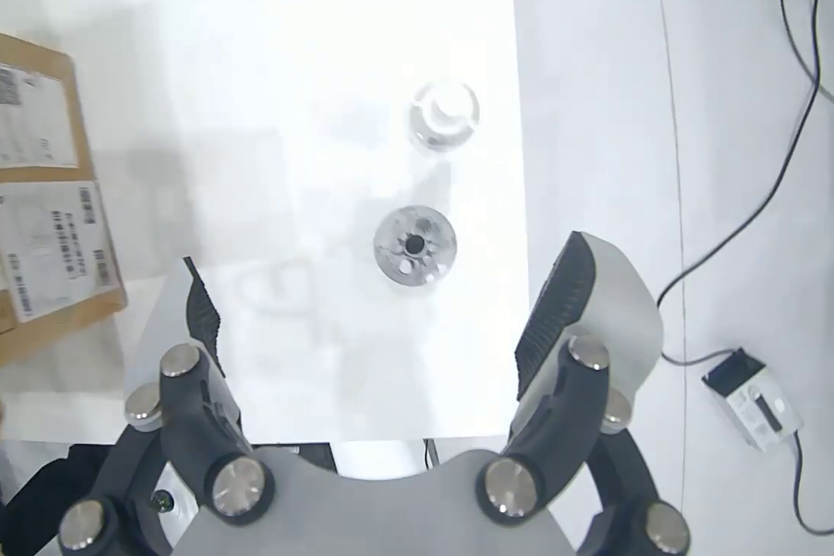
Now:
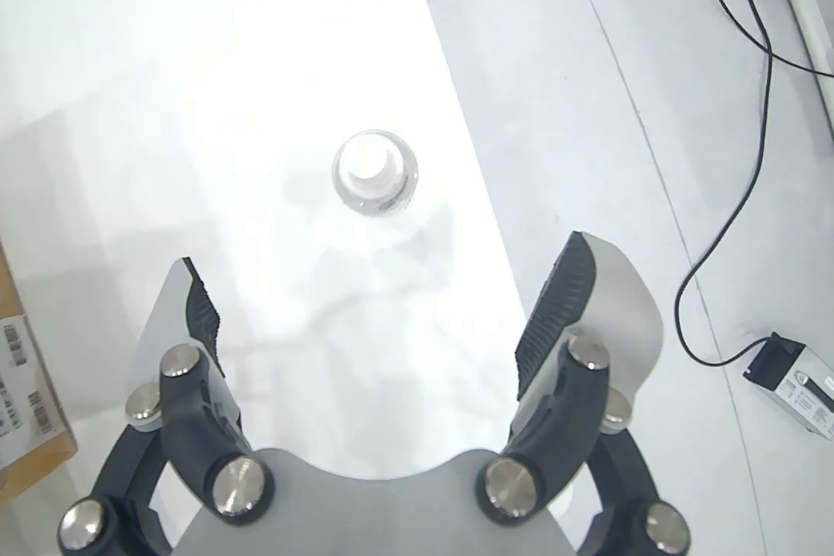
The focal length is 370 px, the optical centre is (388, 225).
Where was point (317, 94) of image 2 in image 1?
[393, 35]
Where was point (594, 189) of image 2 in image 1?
[611, 179]
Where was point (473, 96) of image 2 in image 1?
[517, 63]
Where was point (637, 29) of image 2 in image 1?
[695, 30]
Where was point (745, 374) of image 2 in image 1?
[704, 379]
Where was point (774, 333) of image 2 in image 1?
[741, 349]
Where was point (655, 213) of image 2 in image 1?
[662, 214]
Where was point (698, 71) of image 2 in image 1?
[743, 86]
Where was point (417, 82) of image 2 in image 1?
[486, 43]
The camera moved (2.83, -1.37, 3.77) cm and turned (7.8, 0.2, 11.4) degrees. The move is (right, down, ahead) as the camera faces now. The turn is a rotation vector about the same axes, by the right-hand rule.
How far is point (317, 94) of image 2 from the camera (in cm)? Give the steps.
In image 1: (393, 35)
Lens distortion: small
Without the rotation = (393, 35) rotated by (-7.8, -0.2, -11.4) degrees = (361, 97)
Parallax in x = 361 - 317 = 44 px
Pixels from centre = 361 - 388 = -27 px
Depth = (focal length × move right - pixels from centre × move ahead) / parallax = (370 × 2.83 - (-27) × 3.77) / 44 = (1047.1 - (-101.79)) / 44 = 1148.89 / 44 = 26.1 cm
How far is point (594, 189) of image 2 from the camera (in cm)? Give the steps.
In image 1: (611, 179)
Lens distortion: small
Without the rotation = (611, 179) rotated by (-7.8, -0.2, -11.4) degrees = (598, 187)
Parallax in x = 598 - 594 = 4 px, too small to triangulate
Depth ≈ 83.5 cm
